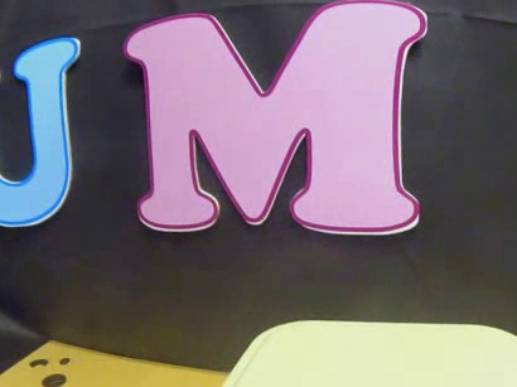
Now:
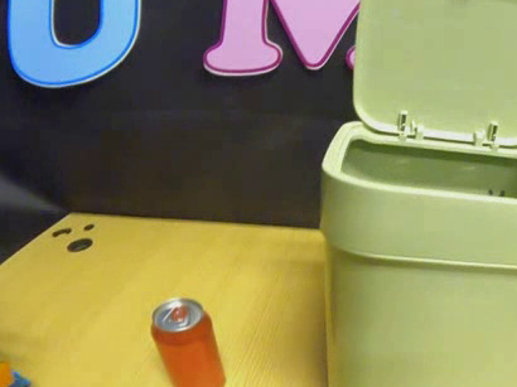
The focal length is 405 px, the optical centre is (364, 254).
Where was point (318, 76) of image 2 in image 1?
[261, 230]
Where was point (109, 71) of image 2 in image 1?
[50, 216]
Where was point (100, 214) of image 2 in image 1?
[77, 347]
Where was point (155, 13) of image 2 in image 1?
[91, 141]
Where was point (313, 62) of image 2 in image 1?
[253, 216]
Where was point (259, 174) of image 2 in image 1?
[218, 327]
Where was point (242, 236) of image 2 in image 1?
[211, 385]
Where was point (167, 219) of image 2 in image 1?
[138, 360]
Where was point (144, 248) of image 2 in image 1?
out of view
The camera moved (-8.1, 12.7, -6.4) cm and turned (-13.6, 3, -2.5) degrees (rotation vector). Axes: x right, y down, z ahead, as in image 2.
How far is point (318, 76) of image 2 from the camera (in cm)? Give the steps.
Same point in image 1: (261, 230)
Lens distortion: too large to triangulate
Depth ≈ 51.2 cm
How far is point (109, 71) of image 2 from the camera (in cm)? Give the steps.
Same point in image 1: (50, 216)
Lens distortion: too large to triangulate
Depth ≈ 47.5 cm
